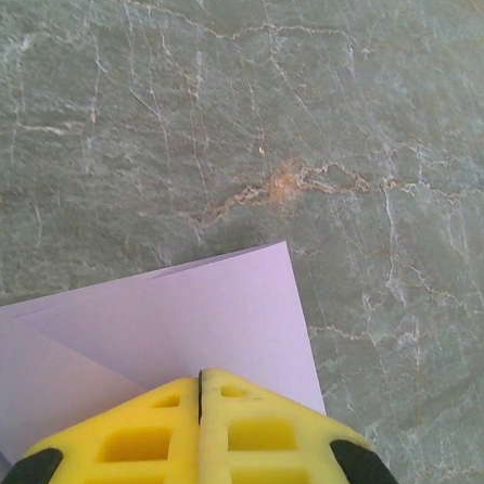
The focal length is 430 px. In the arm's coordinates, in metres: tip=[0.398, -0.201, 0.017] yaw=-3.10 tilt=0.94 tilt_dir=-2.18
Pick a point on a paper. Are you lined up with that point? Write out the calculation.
Paper: pixel (225, 311)
Going straight down, the gripper lands at: (187, 391)
Offset right in the image ≈ 0.009 m
Offset up in the image ≈ 0.019 m
Image right, in the arm's axes = (cos(yaw), sin(yaw)) = (cos(-3.10), sin(-3.10)) = (-0.999, -0.042)
Image up, in the arm's axes = (-sin(yaw), cos(yaw)) = (0.042, -0.999)
Move = offset right × image right + offset up × image up = 0.009 × (-0.999, -0.042) + 0.019 × (0.042, -0.999) = (-0.008, -0.019) m
New position = tip + move = (0.398, -0.201) + (-0.008, -0.019) = (0.390, -0.220) m
Length of the move = √((-0.008)² + (-0.019)²) = 0.021 m
Lined up (within 0.02 m)? 0.021 ≥ 0.02, so no
